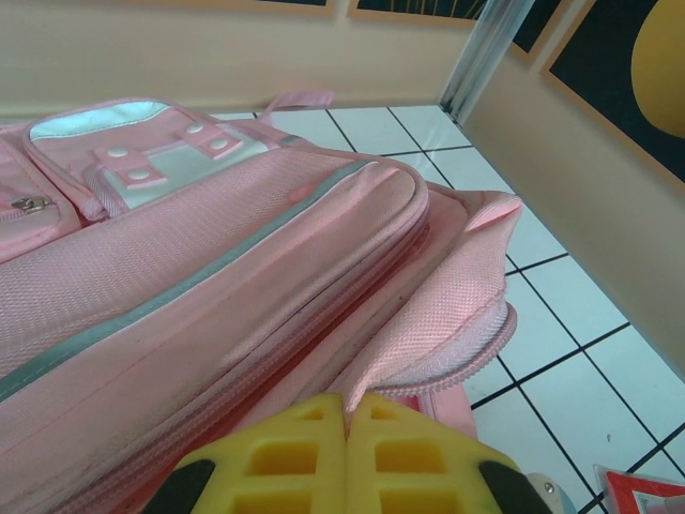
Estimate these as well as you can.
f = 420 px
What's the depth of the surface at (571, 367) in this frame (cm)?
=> 40.3 centimetres
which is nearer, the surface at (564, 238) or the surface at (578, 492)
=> the surface at (578, 492)
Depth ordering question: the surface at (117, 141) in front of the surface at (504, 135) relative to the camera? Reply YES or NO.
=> YES
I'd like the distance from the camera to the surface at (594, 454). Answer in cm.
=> 35.2 centimetres
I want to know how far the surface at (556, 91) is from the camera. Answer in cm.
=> 56.9 centimetres
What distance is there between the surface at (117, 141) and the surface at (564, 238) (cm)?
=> 56.2 centimetres
